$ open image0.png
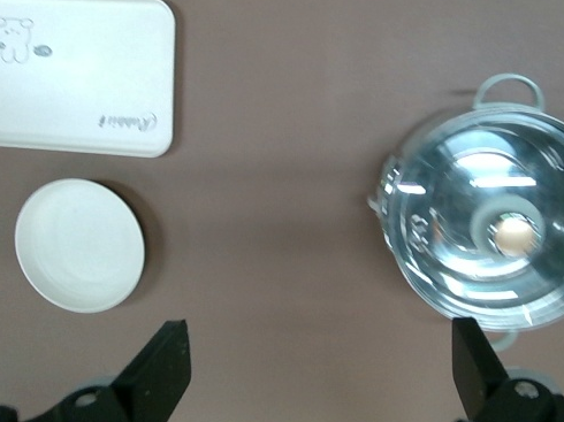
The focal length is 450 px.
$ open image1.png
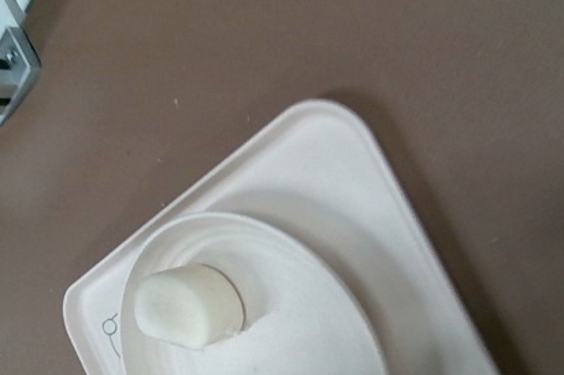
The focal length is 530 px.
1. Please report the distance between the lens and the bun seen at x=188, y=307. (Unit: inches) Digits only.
11.6
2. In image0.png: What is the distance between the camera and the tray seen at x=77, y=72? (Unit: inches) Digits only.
24.9
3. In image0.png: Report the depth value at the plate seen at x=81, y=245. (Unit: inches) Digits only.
26.1
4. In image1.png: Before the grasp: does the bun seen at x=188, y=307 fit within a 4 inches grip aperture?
yep
